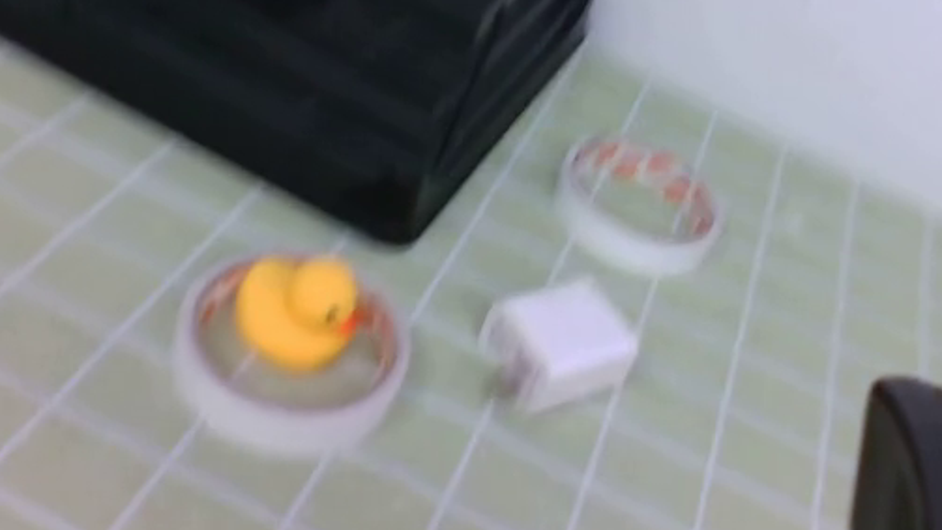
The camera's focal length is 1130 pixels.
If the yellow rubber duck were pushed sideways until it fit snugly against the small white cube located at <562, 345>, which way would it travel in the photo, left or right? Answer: right
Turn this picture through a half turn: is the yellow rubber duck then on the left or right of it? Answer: right
